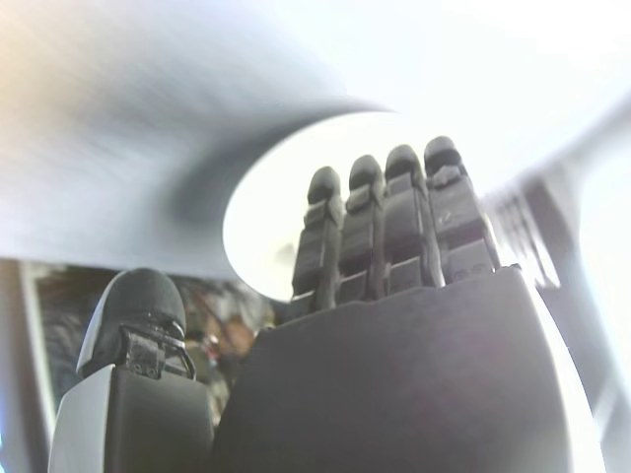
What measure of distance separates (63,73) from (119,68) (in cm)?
1.8

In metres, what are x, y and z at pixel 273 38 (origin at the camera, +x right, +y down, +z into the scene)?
(-0.024, -0.077, 0.116)

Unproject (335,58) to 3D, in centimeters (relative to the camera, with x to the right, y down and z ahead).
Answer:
(0.0, -8.0, 13.5)

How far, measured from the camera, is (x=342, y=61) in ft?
0.45

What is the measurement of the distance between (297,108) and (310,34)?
47 millimetres

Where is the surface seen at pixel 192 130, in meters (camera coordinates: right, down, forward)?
(-0.073, -0.056, 0.156)

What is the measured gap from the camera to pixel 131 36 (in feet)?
0.32

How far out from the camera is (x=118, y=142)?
14.9cm

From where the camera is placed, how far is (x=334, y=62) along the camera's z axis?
138mm

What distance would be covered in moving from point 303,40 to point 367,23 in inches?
1.04

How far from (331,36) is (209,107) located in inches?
2.54

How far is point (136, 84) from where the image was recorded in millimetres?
118

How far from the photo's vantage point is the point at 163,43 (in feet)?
0.34

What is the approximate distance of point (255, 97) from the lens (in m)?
0.15

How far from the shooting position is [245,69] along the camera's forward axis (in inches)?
5.00

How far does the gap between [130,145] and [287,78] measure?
0.09 m

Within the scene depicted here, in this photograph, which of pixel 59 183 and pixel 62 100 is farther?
pixel 59 183

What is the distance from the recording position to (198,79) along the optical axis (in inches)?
4.90

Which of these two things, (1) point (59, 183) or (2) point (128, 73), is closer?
(2) point (128, 73)
